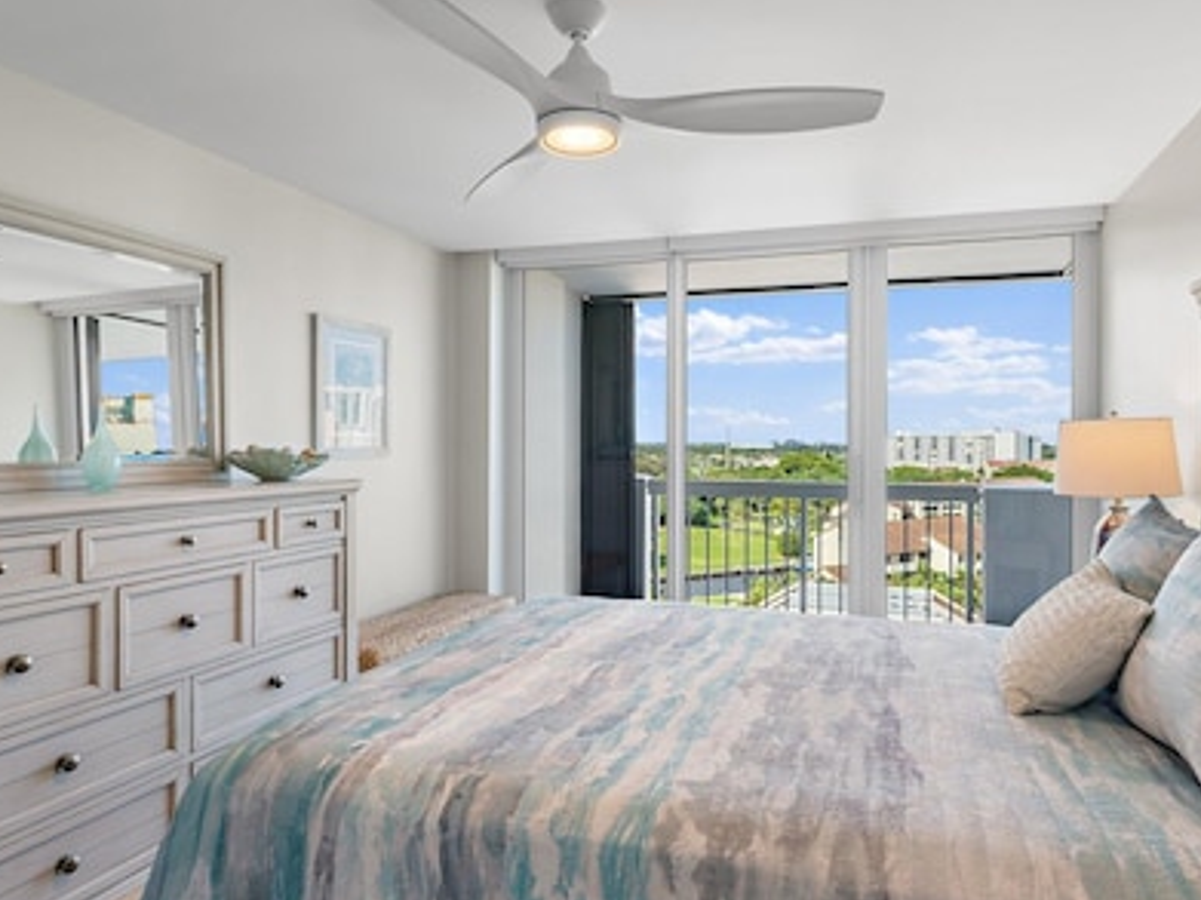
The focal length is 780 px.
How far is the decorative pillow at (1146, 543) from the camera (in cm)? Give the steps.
Endpoints: (1169, 507), (1118, 584)
Real size ≈ 22.1 cm
Apparent size = √((1169 − 1118)² + (584 − 507)²) = 92 px
Distance from the camera = focal length × real size ÷ apparent size = 780 × 22.1 ÷ 92 = 187.4 cm
